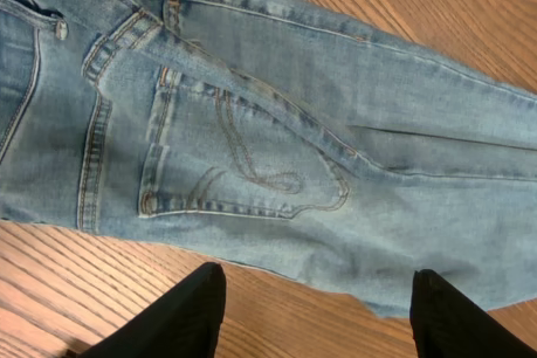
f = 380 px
- fingertip-to-stitched back pocket @ (229,165) distance: 7.6 inches.
- TCP lateral offset to the jeans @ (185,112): 3.6 inches left.
